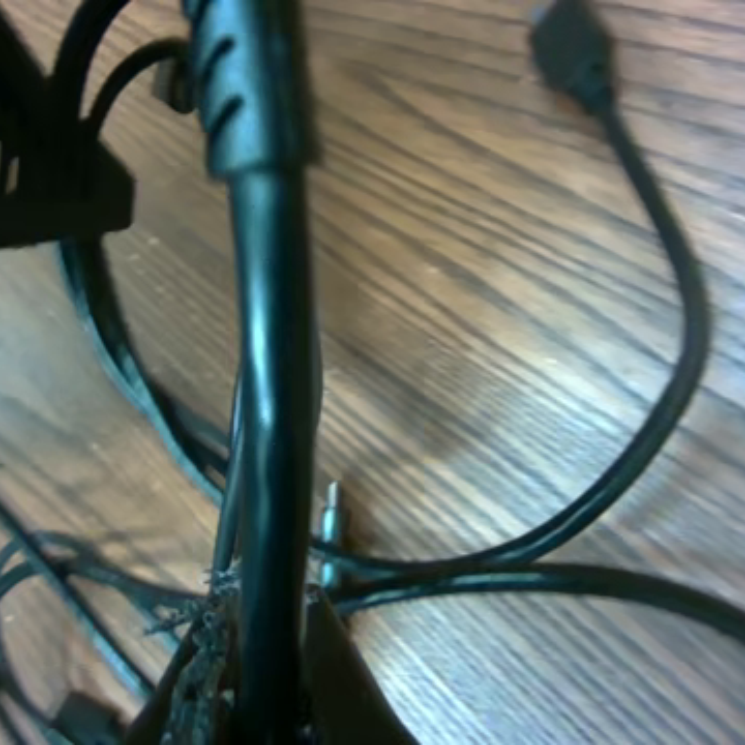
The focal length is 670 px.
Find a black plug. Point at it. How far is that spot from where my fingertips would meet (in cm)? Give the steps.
Where the fingertips would meet: pixel (284, 615), depth ≈ 9.5 cm
Black plug: pixel (570, 34), depth ≈ 17.3 cm
Ahead = object depth − fingertip depth = 17.3 − 9.5 = 7.8 cm
Right of the fingertips ≈ 7.4 cm
Down from the fingertips ≈ -12.2 cm
Straight-line distance = √(ahead² + right² + down²) = √(7.8² + 7.4² + (-12.2)²) = 16.3 cm
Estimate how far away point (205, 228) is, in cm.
23.8
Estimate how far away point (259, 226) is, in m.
0.062
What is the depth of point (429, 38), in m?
0.198
